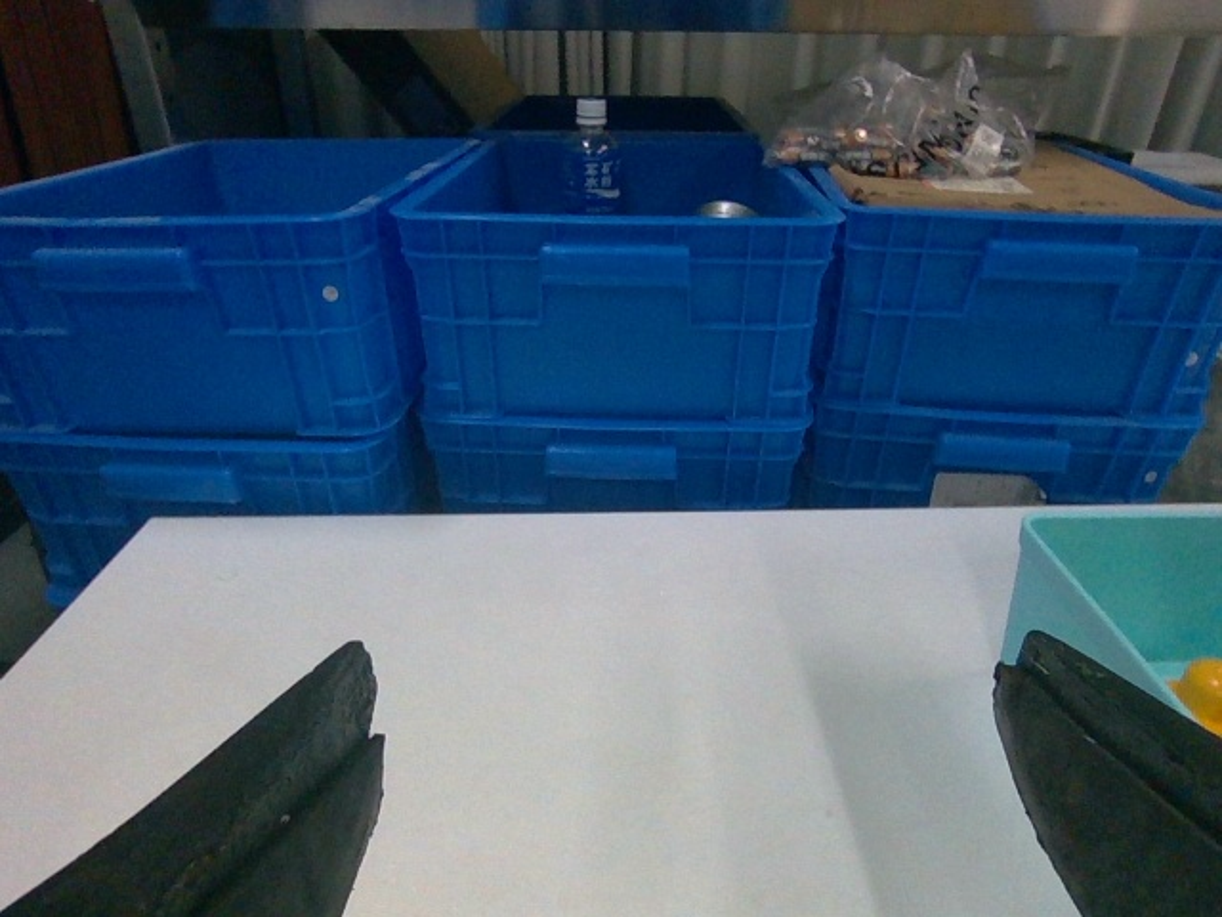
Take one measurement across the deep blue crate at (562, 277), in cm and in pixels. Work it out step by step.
True span ≈ 29.0 cm
Opposite edges: (414, 276), (819, 279)
Span in pixels = sqrt((819 - 414)^2 + (279 - 276)^2) = 405 px
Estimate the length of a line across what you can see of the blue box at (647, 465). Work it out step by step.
True span ≈ 29.1 cm
Opposite edges: (434, 457), (791, 471)
Span in pixels = sqrt((791 - 434)^2 + (471 - 457)^2) = 357 px
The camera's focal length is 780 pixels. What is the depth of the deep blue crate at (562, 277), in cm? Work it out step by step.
Depth = focal length * true span / span in pixels = 780 * 29.0 / 405 = 55.9 cm
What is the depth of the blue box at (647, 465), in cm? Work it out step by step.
Depth = focal length * true span / span in pixels = 780 * 29.1 / 357 = 63.6 cm
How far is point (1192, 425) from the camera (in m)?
0.626
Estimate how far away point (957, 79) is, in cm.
75.1
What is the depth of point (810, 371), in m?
0.652
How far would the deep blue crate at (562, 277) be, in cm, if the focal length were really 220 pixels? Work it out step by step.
Depth = focal length * true span / span in pixels = 220 * 29.0 / 405 = 15.8 cm
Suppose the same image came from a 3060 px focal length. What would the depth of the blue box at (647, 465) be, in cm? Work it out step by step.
Depth = focal length * true span / span in pixels = 3060 * 29.1 / 357 = 249.4 cm
